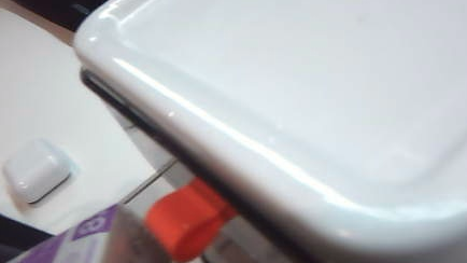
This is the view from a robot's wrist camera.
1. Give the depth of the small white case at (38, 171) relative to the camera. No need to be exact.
It's 14 inches away.
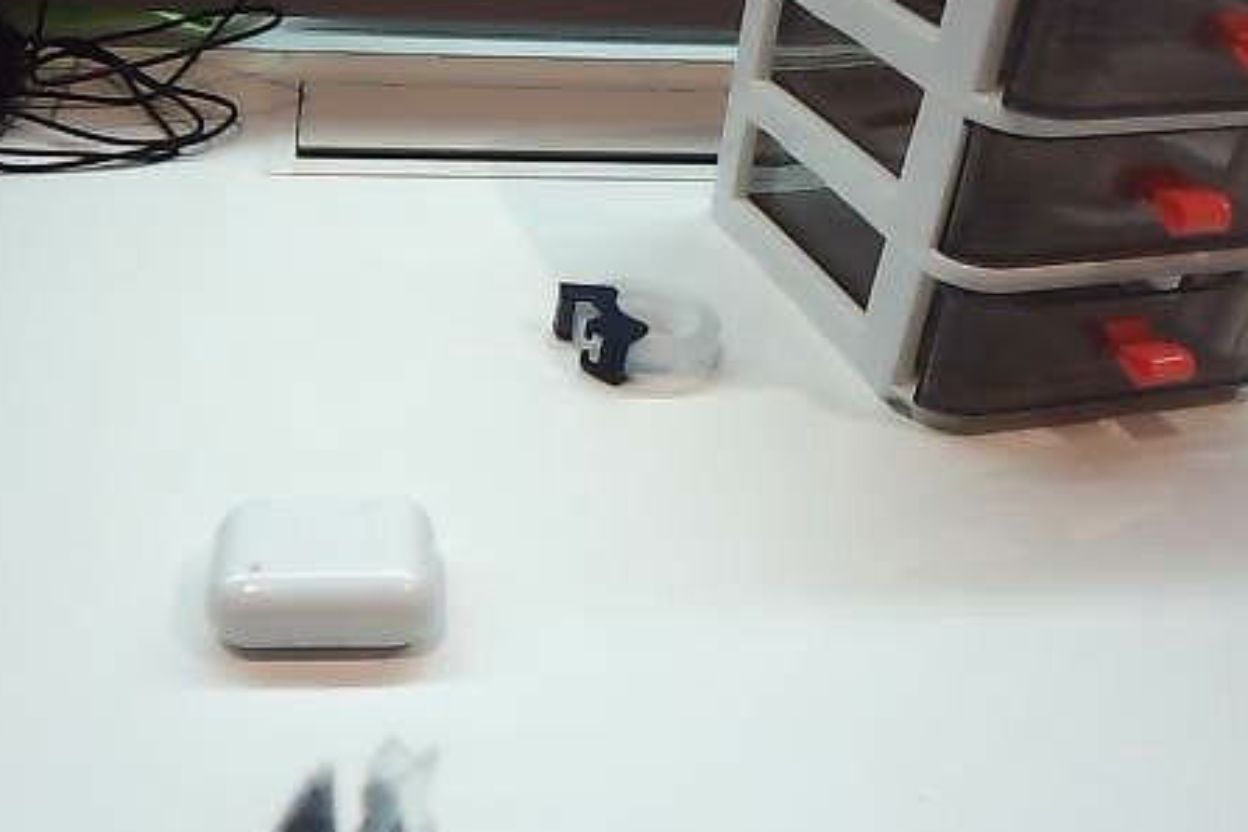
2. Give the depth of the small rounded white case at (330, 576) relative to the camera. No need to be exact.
It's 12 inches away.
